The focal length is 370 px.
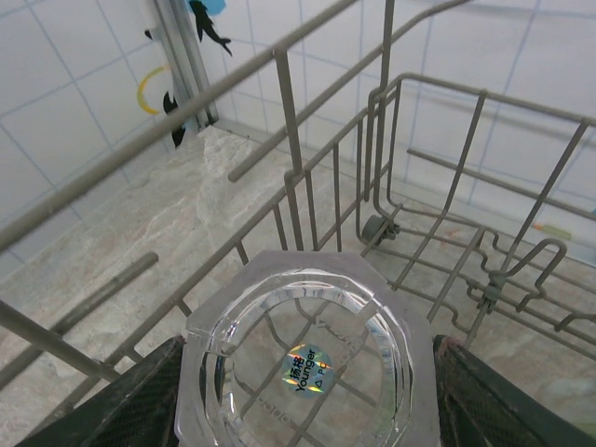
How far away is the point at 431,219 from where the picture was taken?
387 mm

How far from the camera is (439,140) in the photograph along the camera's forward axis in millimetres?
393

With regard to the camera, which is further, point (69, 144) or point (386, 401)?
point (69, 144)

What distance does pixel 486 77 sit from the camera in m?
0.323

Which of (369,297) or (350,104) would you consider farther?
(350,104)

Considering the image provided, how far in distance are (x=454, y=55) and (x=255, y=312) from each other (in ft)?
1.052

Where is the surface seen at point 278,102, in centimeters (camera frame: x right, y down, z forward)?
(-3.1, -16.5, 49.5)

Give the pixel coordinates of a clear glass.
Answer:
(307, 363)

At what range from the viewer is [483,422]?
6.7cm

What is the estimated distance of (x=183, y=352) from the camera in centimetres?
9.0

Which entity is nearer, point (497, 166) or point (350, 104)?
point (497, 166)

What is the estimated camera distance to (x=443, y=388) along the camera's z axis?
8.5 centimetres

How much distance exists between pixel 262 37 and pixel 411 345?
1.422 ft

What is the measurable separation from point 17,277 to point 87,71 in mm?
249

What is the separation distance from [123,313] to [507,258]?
0.349 m

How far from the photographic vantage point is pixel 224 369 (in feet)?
0.316

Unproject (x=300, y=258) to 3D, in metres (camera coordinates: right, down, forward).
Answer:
(0.000, 0.011, 0.113)

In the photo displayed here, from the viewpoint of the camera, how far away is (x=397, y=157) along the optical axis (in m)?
0.443
